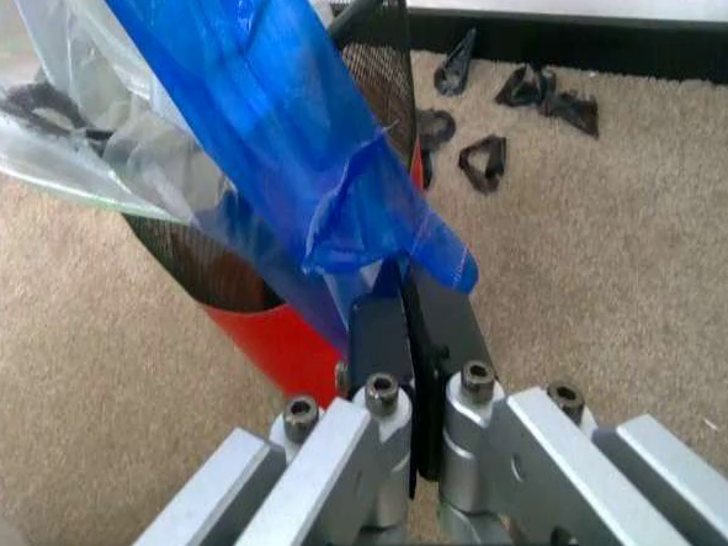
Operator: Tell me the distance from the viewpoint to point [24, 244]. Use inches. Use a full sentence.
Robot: Point [24, 244] appears at a camera distance of 26.0in.
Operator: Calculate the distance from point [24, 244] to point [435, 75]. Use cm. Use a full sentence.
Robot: A string stretched from point [24, 244] to point [435, 75] would measure 70.5cm.
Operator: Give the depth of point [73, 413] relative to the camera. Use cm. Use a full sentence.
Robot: Along the camera's viewing axis, point [73, 413] is 46.7cm out.
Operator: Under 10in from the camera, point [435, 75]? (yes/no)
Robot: No
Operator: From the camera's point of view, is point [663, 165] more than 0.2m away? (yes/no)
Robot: Yes
